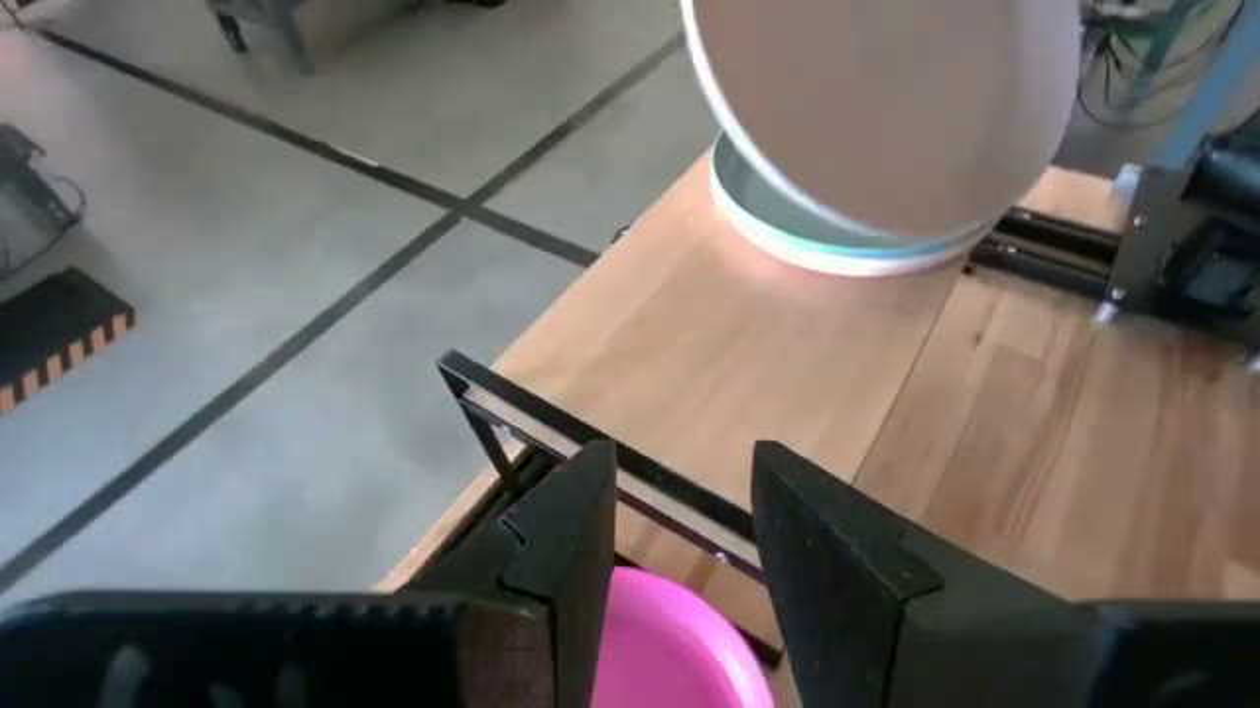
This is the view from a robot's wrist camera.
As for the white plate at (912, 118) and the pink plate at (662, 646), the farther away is the pink plate.
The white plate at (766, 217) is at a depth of 40 centimetres.
